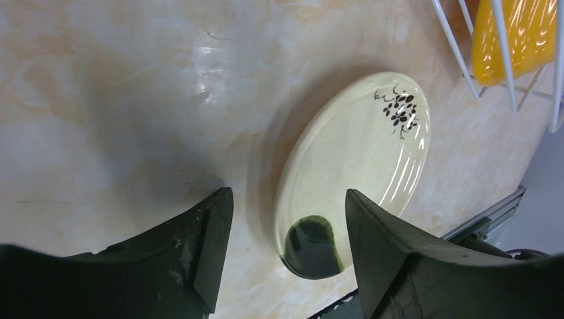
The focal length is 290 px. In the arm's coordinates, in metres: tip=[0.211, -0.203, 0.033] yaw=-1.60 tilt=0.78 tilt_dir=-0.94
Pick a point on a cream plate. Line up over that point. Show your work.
Cream plate: pixel (359, 151)
Where the gripper would land: (263, 181)
Error right in the picture ≈ 0.077 m
Error up in the picture ≈ 0.000 m
Picture right, in the arm's axes = (cos(yaw), sin(yaw)) = (cos(-1.60), sin(-1.60)) = (-0.029, -1.000)
Picture up, in the arm's axes = (-sin(yaw), cos(yaw)) = (1.000, -0.029)
Move = error right * picture right + error up * picture up = 0.077 * (-0.029, -1.000) + 0.000 * (1.000, -0.029) = (-0.002, -0.077) m
New position = tip + move = (0.211, -0.203) + (-0.002, -0.077) = (0.209, -0.280) m
Length of the move = sqrt((-0.002)^2 + (-0.077)^2) = 0.077 m
Already lined up (within 0.02 m)? 0.077 >= 0.02, so no
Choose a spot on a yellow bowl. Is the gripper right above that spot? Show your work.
Yellow bowl: pixel (529, 14)
Where the gripper would land: (263, 181)
Error right in the picture ≈ 0.160 m
Error up in the picture ≈ 0.088 m
Picture right, in the arm's axes = (cos(yaw), sin(yaw)) = (cos(-1.60), sin(-1.60)) = (-0.029, -1.000)
Picture up, in the arm's axes = (-sin(yaw), cos(yaw)) = (1.000, -0.029)
Move = error right * picture right + error up * picture up = 0.160 * (-0.029, -1.000) + 0.088 * (1.000, -0.029) = (0.083, -0.163) m
New position = tip + move = (0.211, -0.203) + (0.083, -0.163) = (0.294, -0.366) m
Length of the move = sqrt(0.083^2 + (-0.163)^2) = 0.183 m
Lined up (within 0.02 m)? 0.183 >= 0.02, so no
